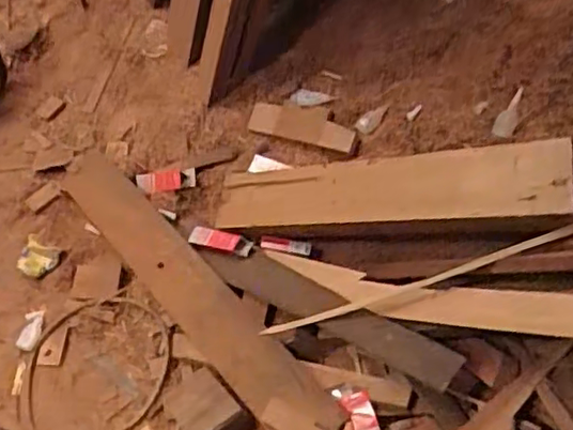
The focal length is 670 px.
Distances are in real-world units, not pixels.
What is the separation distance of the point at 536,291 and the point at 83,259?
89.1 centimetres

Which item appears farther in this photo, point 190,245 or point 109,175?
point 109,175

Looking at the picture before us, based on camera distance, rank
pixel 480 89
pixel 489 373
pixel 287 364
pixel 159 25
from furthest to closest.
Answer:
pixel 159 25, pixel 480 89, pixel 287 364, pixel 489 373

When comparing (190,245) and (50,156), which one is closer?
(190,245)

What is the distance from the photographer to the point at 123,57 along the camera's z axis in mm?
1803

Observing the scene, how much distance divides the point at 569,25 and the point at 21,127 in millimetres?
1195

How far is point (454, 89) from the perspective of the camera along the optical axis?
1.325 metres

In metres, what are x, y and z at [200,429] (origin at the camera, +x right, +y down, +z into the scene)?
(-0.143, 0.356, 1.114)

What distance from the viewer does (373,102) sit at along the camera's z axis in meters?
1.406

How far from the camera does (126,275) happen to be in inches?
53.66

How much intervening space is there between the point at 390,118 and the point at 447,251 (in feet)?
1.104

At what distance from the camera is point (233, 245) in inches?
51.37

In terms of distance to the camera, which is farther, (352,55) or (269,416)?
(352,55)

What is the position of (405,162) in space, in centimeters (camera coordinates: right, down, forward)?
(20.4, -9.1, 115.6)

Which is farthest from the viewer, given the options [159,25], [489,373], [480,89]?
[159,25]

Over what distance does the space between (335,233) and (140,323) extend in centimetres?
40.7

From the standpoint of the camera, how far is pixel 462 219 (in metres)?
1.054

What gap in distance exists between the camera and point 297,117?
1428 millimetres

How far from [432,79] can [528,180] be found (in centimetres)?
41.6

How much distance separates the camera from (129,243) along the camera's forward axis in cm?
137.4

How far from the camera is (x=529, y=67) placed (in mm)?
1230

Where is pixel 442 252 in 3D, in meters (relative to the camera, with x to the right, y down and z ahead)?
(0.263, 0.064, 1.143)

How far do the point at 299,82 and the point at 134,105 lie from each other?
1.302 ft
